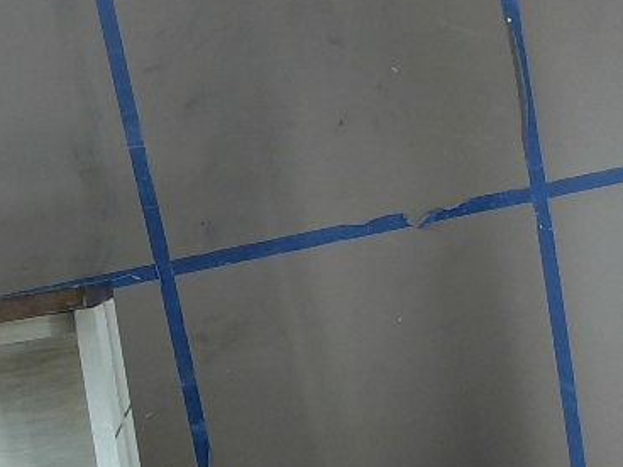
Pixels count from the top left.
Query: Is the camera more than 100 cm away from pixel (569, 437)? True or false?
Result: false
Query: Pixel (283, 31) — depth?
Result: about 46.9 cm
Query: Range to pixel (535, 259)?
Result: about 50.5 cm
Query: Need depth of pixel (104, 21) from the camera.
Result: about 45.5 cm
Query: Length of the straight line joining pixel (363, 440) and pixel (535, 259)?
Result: about 15.8 cm
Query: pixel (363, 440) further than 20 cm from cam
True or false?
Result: true
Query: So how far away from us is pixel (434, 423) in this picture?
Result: about 50.9 cm
